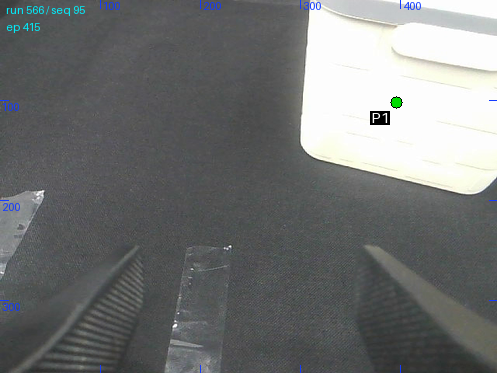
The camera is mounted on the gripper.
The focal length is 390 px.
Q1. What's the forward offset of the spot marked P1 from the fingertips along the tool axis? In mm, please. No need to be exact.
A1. Something like 244 mm.

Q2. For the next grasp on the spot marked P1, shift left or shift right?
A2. Right for the spot marked P1.

